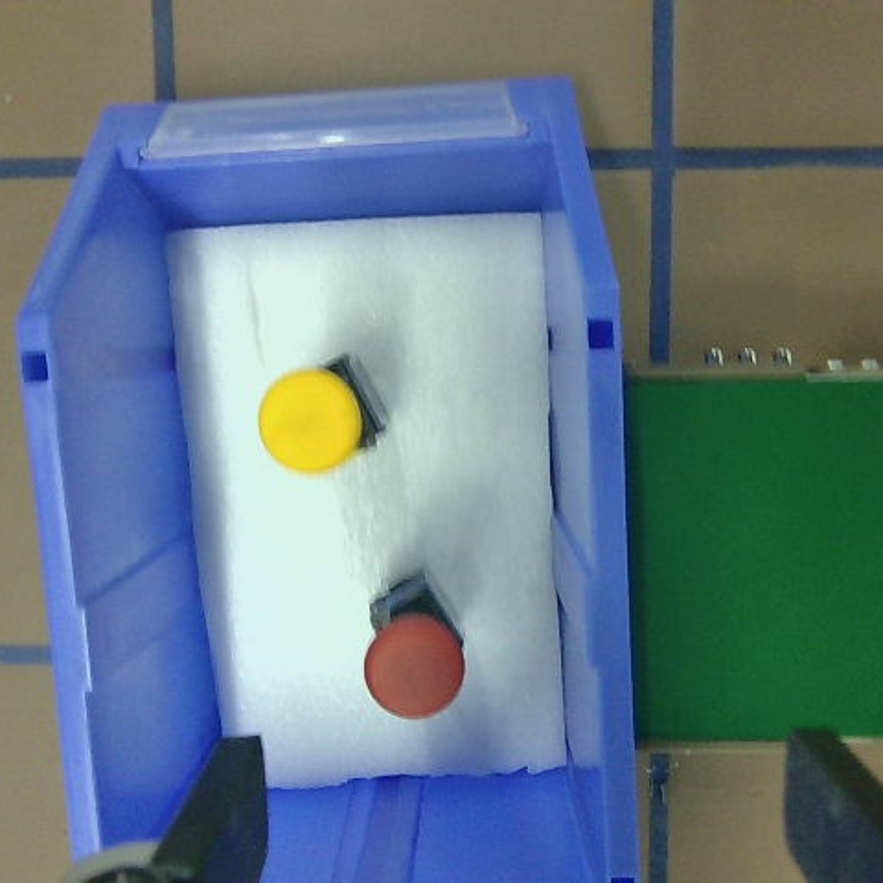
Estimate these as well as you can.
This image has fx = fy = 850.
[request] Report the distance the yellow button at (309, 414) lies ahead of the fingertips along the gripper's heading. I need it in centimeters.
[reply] 17.3cm
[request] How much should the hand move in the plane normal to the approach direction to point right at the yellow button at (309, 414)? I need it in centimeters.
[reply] 6.7cm left, then 5.1cm up
